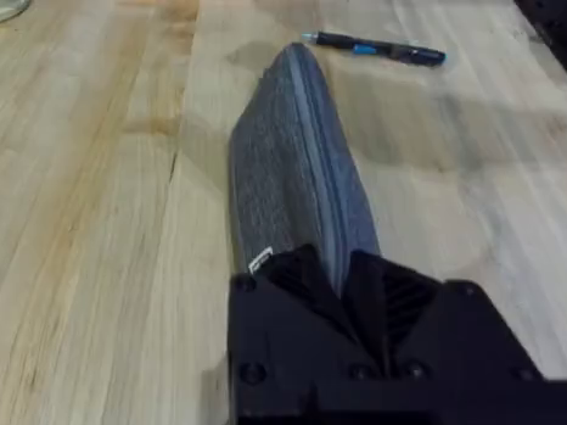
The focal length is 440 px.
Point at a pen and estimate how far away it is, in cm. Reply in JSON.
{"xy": [406, 54], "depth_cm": 44.0}
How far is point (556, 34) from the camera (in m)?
0.474
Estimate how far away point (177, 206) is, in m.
0.314
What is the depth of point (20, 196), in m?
0.313
